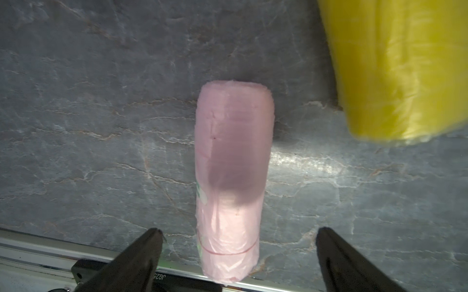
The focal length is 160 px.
Seen from the camera, the pink roll at pixel (233, 177) lies at a depth of 9.4 cm.
To face the pink roll at pixel (233, 177) head-on, the arm should shift in its camera frame up.
